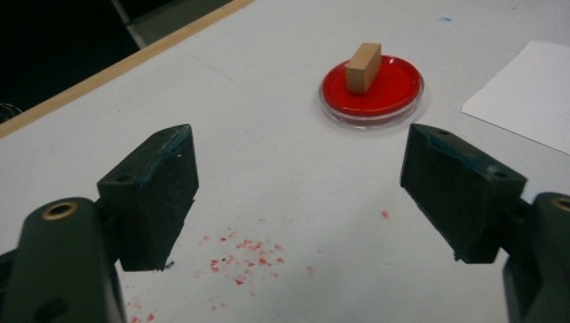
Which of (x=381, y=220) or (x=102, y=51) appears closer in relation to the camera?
(x=381, y=220)

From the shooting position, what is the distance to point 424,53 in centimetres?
26.2

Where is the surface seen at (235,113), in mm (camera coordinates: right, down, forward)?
(-43, -43, 263)

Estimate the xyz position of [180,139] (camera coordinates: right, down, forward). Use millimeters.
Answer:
(-34, -7, 95)

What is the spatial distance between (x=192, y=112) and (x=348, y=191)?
0.567 feet

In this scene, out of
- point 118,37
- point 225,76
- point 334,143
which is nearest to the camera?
point 334,143

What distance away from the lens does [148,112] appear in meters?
0.297

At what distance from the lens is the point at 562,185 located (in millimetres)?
158

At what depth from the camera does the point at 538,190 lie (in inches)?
6.27

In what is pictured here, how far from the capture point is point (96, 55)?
1.511m

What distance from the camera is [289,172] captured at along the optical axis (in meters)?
0.205

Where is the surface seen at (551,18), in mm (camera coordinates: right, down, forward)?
(236, -126, 256)

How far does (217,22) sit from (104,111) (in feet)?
0.656

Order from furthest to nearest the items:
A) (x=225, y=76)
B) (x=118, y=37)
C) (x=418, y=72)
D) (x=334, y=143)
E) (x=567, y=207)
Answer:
(x=118, y=37) → (x=225, y=76) → (x=418, y=72) → (x=334, y=143) → (x=567, y=207)

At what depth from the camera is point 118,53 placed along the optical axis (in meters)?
1.549

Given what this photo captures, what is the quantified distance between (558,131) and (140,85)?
0.380m

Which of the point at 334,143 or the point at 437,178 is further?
the point at 334,143

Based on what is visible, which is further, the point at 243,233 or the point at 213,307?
the point at 243,233

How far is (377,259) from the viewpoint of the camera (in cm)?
15.4

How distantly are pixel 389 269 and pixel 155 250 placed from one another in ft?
0.391

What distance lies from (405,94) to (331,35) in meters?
0.144

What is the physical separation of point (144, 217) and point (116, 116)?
0.914 ft

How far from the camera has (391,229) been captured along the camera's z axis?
0.163 m
